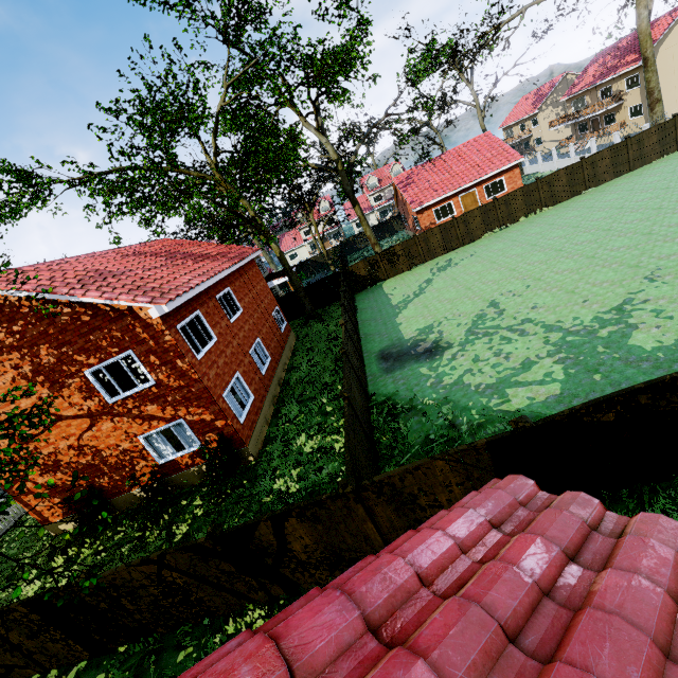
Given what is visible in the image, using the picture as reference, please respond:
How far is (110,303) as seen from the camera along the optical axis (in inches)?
412

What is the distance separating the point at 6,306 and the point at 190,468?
8126 mm

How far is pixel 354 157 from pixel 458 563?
3515 cm

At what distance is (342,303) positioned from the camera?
18312 mm

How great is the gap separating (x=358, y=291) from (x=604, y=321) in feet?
63.2

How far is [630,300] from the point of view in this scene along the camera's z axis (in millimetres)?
11898

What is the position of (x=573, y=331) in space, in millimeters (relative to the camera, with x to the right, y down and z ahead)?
(8149, -276, 11773)

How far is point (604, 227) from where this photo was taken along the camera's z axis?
18.5 meters

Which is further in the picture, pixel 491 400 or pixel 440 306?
pixel 440 306

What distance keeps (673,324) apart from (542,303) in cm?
458

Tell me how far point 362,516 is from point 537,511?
13.9 ft

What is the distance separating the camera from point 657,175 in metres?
22.3

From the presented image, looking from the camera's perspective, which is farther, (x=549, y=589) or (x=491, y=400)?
(x=491, y=400)

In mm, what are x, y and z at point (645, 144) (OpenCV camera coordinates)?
(22532, -14282, 24906)

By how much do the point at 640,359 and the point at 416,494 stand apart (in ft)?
25.5

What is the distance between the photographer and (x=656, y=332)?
10055mm

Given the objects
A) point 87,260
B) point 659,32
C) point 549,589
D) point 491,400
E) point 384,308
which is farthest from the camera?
point 659,32

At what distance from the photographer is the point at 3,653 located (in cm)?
857

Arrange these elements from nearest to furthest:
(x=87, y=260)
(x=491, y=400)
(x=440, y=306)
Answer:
(x=491, y=400)
(x=87, y=260)
(x=440, y=306)

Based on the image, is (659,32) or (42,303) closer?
(42,303)

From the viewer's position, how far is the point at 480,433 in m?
9.34

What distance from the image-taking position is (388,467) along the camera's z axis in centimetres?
989

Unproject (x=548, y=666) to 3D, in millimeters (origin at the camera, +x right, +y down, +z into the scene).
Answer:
(1010, 1583, 1637)
